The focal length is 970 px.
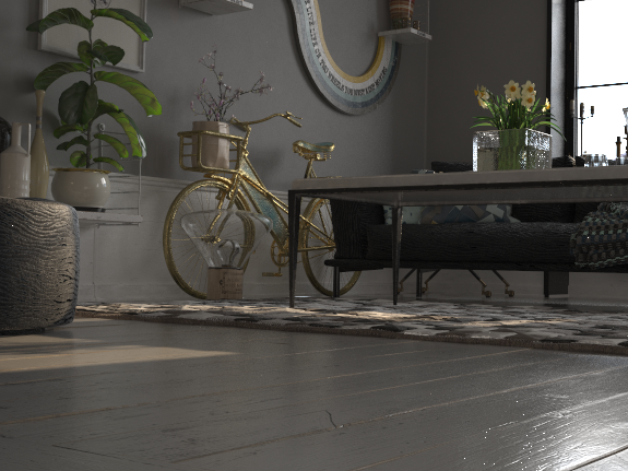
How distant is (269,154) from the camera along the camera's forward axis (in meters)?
5.48

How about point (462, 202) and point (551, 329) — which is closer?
point (551, 329)

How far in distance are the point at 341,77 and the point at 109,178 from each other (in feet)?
6.20

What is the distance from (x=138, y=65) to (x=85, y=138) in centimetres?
47

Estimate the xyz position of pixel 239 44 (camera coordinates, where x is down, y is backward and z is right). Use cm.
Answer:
(-104, -529, -40)

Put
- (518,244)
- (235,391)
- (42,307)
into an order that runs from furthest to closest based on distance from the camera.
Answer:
(518,244) → (42,307) → (235,391)

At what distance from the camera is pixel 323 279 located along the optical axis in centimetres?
587

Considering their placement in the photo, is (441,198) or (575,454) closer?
(575,454)

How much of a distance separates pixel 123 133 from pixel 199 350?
251 centimetres

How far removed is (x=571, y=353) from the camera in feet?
7.13

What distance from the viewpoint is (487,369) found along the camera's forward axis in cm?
179

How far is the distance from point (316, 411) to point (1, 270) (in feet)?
4.46

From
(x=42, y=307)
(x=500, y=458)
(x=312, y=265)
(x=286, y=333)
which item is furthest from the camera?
(x=312, y=265)

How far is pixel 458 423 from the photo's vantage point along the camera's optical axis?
46.5 inches

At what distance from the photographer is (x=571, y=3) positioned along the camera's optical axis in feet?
20.7

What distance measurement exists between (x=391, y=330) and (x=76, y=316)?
4.25 feet

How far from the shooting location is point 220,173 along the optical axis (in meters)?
4.94

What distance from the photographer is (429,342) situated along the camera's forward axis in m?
2.42

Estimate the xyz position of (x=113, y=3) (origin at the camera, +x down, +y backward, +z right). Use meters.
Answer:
(-1.08, -4.59, -0.93)

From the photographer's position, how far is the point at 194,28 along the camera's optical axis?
5033 mm

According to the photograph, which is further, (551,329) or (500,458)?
(551,329)

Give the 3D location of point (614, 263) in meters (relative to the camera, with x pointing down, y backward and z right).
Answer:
(0.12, -4.05, 1.29)

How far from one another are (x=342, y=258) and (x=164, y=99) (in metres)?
1.22
